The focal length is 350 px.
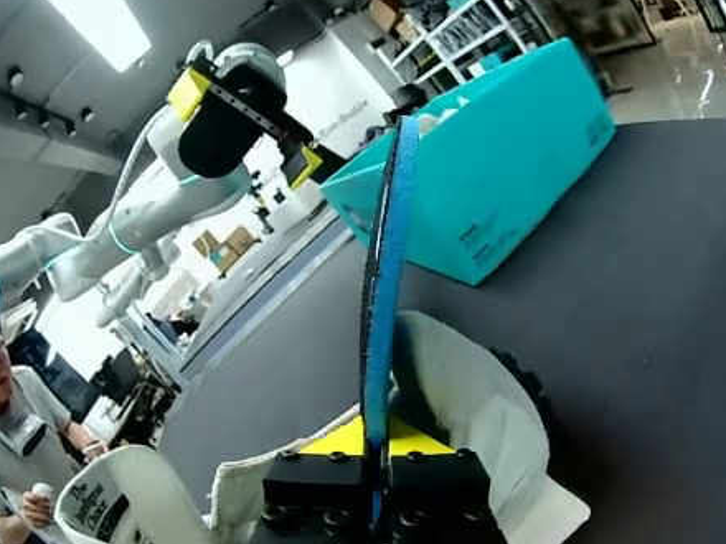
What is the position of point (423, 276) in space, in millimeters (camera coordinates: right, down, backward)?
(70, 5, -401)

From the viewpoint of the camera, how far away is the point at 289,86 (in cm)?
407.6

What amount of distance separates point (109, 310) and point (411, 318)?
1.991m

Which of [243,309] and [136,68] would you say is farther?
[136,68]

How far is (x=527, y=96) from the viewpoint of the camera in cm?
28.4

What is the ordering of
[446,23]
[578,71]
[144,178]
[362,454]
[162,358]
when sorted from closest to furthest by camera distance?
1. [362,454]
2. [578,71]
3. [162,358]
4. [446,23]
5. [144,178]

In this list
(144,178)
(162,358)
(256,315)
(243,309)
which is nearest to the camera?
(256,315)

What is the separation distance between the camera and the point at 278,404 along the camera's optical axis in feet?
1.296

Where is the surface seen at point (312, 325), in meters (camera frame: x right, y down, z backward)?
(-0.077, 0.081, -0.519)

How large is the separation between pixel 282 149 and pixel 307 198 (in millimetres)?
1622

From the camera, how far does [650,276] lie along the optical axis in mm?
172

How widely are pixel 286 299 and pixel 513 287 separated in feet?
1.870

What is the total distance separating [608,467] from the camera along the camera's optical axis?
11.3cm

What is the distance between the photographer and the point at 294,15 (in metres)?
3.882

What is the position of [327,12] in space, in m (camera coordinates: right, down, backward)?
(-0.559, -3.775, -3.981)

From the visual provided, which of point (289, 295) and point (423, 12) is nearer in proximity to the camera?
point (289, 295)

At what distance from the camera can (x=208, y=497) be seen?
0.325 metres

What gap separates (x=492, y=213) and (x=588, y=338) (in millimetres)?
152

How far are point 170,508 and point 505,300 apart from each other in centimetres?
26.8

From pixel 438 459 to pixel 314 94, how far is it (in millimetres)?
4776

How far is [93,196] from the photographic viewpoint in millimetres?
3696

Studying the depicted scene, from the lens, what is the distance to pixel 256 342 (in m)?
0.673

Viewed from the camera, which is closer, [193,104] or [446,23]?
[193,104]
